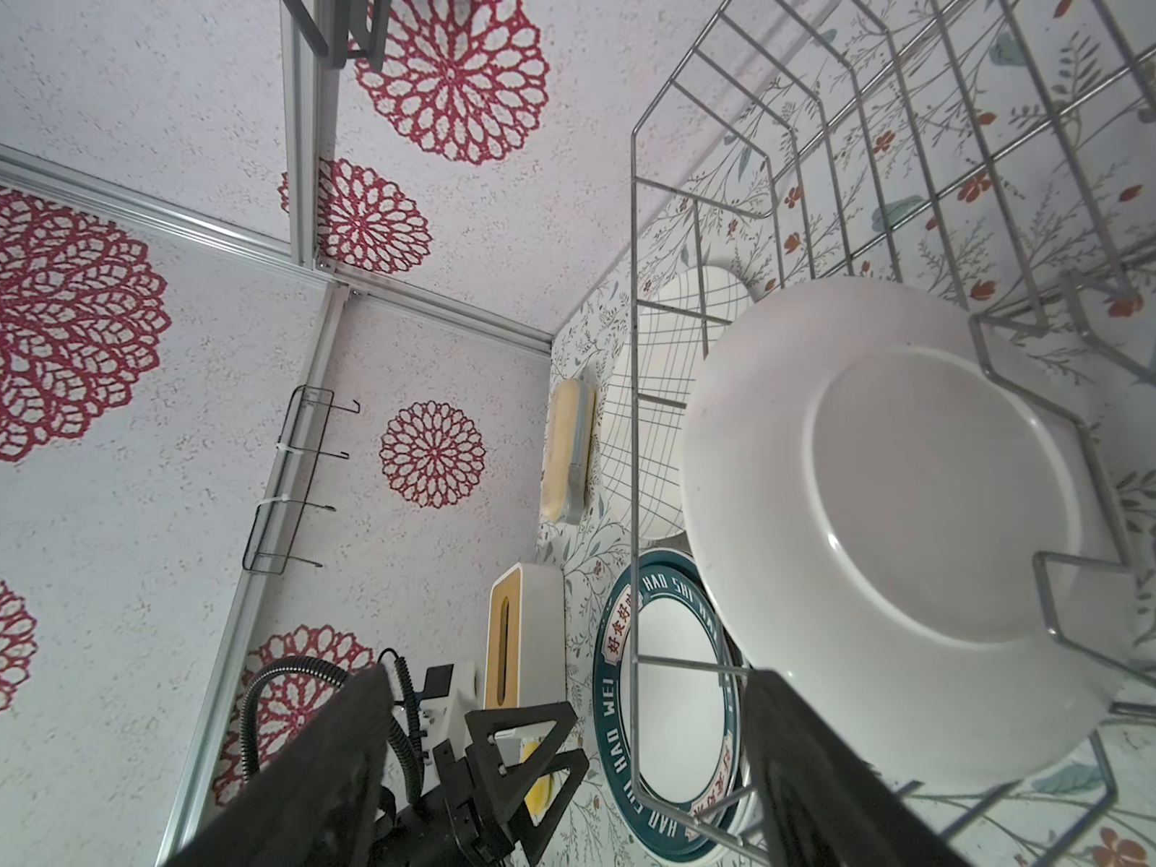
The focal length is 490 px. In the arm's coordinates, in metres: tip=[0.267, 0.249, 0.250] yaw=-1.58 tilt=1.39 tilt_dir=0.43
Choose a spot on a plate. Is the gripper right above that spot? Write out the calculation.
Plate: pixel (883, 482)
Spot straight below the gripper: (1110, 731)
Gap right in the image ≈ 0.008 m, after correcting for the viewing angle (in raw pixels, the point is left of the landing spot)
Gap up in the image ≈ 0.065 m
Image right, in the arm's axes = (cos(yaw), sin(yaw)) = (cos(-1.58), sin(-1.58)) = (-0.009, -1.000)
Image up, in the arm's axes = (-sin(yaw), cos(yaw)) = (1.000, -0.009)
Move = gap right * image right + gap up * image up = 0.008 * (-0.009, -1.000) + 0.065 * (1.000, -0.009) = (0.065, -0.009) m
New position = tip + move = (0.267, 0.249) + (0.065, -0.009) = (0.332, 0.240) m
Length of the move = sqrt(0.065^2 + (-0.009)^2) = 0.066 m
Lined up (within 0.02 m)? 0.066 >= 0.02, so no
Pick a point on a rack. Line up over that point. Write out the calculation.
Rack: pixel (917, 31)
Spot straight below the gripper: (1110, 731)
Gap right in the image ≈ 0.085 m, after correcting for the viewing angle (in raw pixels, the point is left of the landing spot)
Gap up in the image ≈ 0.371 m
Image right, in the arm's axes = (cos(yaw), sin(yaw)) = (cos(-1.58), sin(-1.58)) = (-0.009, -1.000)
Image up, in the arm's axes = (-sin(yaw), cos(yaw)) = (1.000, -0.009)
Move = gap right * image right + gap up * image up = 0.085 * (-0.009, -1.000) + 0.371 * (1.000, -0.009) = (0.370, -0.088) m
New position = tip + move = (0.267, 0.249) + (0.370, -0.088) = (0.637, 0.161) m
Length of the move = sqrt(0.370^2 + (-0.088)^2) = 0.380 m
Already lined up (within 0.02 m)? 0.380 >= 0.02, so no
